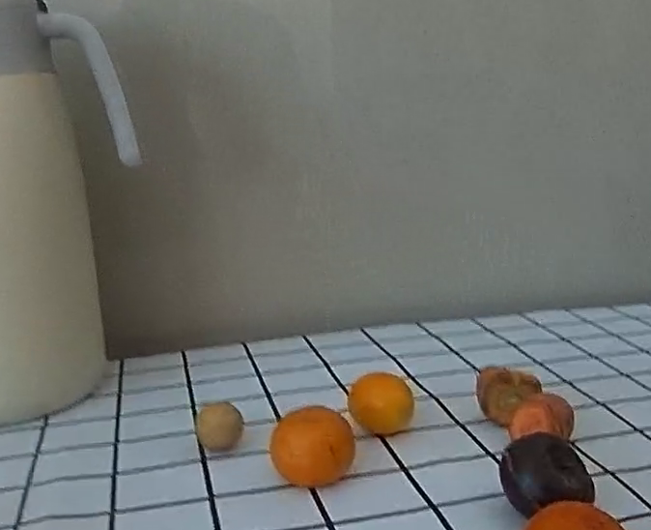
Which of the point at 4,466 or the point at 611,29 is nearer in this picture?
the point at 4,466

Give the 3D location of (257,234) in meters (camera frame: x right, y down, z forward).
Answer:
(-0.053, -0.025, 0.570)

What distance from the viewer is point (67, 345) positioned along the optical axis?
0.432 metres

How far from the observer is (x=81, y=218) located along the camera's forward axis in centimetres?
44.9

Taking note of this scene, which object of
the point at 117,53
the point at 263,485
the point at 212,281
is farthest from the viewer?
the point at 212,281

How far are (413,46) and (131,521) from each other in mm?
431

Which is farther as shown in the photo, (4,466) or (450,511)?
(4,466)

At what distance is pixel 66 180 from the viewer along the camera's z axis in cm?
43.2

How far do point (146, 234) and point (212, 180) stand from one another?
0.215ft

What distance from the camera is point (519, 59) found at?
595 millimetres

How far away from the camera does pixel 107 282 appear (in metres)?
0.548

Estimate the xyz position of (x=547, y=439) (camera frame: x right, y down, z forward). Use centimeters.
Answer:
(9.4, 7.1, 29.0)

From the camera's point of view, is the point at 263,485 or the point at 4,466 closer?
the point at 263,485

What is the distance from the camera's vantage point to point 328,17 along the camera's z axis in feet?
1.824

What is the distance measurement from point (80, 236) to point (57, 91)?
0.316ft

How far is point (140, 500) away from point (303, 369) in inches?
7.38

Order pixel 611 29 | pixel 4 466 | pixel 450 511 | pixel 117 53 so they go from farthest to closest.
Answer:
1. pixel 611 29
2. pixel 117 53
3. pixel 4 466
4. pixel 450 511

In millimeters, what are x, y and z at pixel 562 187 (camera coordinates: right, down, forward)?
(208, -76, 622)

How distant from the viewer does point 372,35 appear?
22.26 inches

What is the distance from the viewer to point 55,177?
16.69 inches

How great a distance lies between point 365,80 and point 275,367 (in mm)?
241

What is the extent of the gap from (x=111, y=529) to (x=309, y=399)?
0.545 ft

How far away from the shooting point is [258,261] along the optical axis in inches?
22.56
